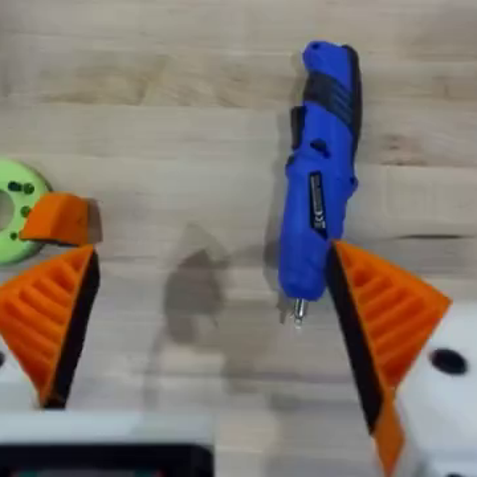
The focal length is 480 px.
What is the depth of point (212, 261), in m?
0.399
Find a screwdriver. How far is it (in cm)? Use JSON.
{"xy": [318, 164], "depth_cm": 36.2}
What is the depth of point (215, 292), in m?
0.397
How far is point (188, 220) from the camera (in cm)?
40.3
